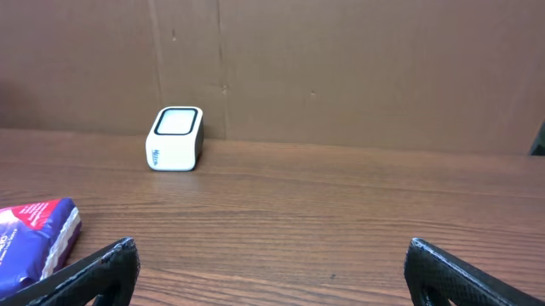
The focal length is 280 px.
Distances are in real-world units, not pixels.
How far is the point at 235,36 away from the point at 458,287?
56.8cm

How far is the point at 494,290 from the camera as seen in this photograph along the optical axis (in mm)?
60

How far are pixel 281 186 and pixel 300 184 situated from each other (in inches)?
1.34

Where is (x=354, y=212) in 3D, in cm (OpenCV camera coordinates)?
(12.5, 9.0, 40.8)

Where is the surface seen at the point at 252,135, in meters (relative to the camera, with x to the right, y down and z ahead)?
(-0.041, -0.038, 0.643)

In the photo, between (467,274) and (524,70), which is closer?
(467,274)

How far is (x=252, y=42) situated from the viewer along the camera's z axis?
55.7cm

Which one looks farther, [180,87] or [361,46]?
[180,87]

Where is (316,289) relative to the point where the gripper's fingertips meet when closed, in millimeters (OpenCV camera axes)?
(49, 110, 195)

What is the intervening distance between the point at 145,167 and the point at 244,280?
12.84 inches

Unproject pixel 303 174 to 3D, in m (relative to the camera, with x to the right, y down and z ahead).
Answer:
(0.061, 0.042, 0.505)

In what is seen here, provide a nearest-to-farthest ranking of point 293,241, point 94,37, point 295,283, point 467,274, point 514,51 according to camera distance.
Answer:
point 467,274 → point 295,283 → point 293,241 → point 514,51 → point 94,37

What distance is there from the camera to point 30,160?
0.547 metres

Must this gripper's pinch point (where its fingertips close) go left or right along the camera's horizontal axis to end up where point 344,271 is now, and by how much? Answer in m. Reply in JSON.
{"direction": "right", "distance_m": 0.084}

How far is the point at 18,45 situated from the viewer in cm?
61.8

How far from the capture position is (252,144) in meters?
0.627

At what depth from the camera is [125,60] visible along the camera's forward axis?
604 millimetres

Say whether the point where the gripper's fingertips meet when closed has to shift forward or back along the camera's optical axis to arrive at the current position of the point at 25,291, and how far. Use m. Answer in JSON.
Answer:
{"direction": "back", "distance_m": 0.035}

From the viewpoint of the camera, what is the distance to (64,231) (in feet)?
1.031

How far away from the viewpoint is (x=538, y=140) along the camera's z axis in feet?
1.880

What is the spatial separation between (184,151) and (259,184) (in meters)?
0.148

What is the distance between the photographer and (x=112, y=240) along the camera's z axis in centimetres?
34.9

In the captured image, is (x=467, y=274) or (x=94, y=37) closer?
(x=467, y=274)

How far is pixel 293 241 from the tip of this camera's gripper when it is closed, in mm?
271

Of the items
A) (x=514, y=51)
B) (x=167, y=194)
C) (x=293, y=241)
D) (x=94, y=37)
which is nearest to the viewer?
(x=293, y=241)

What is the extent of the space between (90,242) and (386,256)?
36.8 cm

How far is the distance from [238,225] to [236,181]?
0.117 meters
